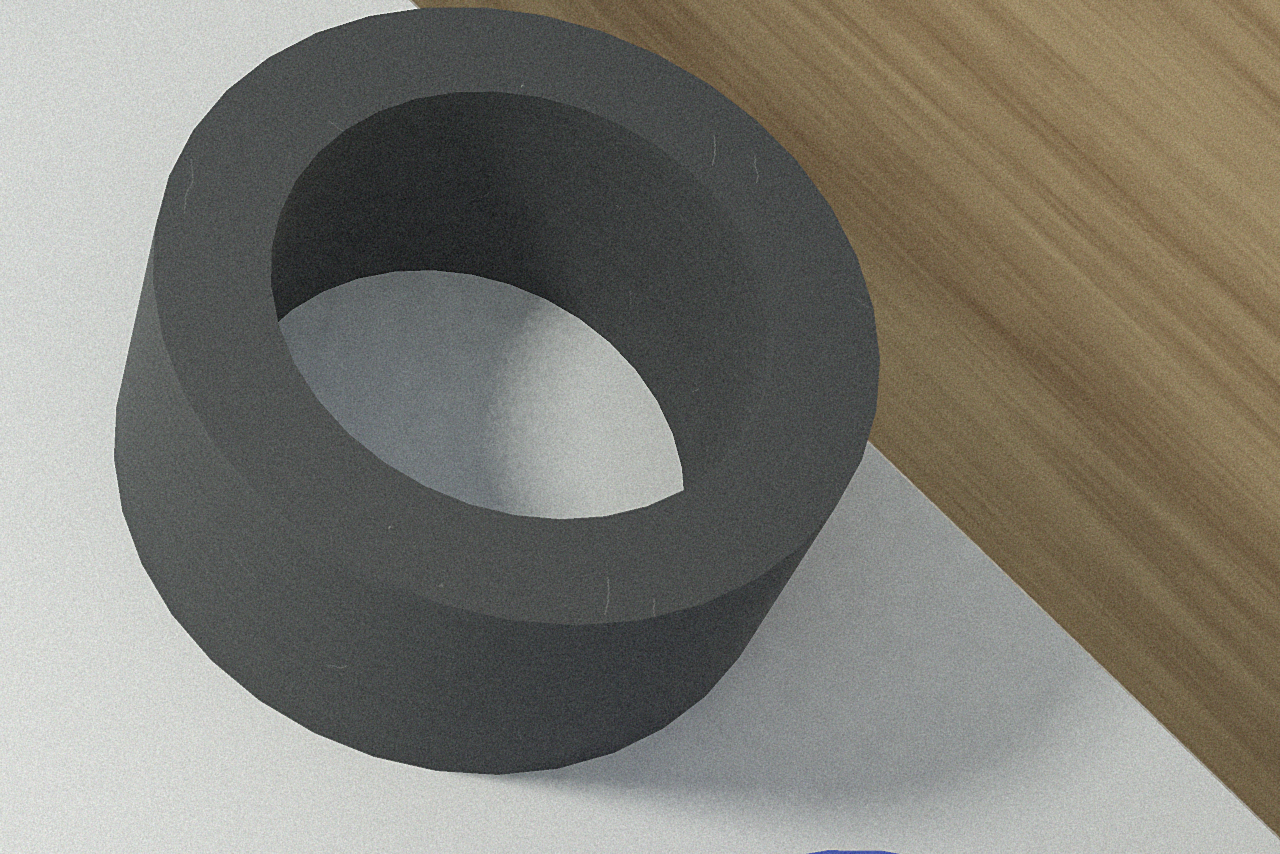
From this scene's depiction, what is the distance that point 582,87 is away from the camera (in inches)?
17.08

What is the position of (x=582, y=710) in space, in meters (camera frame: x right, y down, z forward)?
(-0.008, 0.041, 0.407)

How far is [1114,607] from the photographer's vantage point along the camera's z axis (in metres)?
0.966

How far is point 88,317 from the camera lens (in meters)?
0.444

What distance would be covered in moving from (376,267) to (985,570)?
0.372ft

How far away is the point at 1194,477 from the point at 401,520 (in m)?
0.563

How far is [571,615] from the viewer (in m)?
0.382

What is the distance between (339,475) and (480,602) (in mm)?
27

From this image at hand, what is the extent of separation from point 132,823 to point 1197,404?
551 mm

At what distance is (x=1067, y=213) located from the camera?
2.894 feet

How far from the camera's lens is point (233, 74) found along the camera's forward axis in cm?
47.8

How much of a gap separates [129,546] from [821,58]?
0.537 metres

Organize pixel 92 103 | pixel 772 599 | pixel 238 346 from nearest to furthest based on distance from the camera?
pixel 238 346, pixel 772 599, pixel 92 103

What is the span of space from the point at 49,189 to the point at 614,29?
0.552m

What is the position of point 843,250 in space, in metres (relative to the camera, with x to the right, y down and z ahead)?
(0.031, -0.027, 0.430)

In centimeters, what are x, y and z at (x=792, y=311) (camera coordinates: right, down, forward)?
(2.3, -1.7, 42.1)

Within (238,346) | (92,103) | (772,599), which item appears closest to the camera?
(238,346)

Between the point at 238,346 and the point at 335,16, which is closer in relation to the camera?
the point at 238,346

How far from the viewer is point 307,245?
439 mm

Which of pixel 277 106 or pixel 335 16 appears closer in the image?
pixel 277 106

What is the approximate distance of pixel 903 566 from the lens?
461mm

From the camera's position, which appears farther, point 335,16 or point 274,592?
point 335,16

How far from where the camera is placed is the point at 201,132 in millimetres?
409
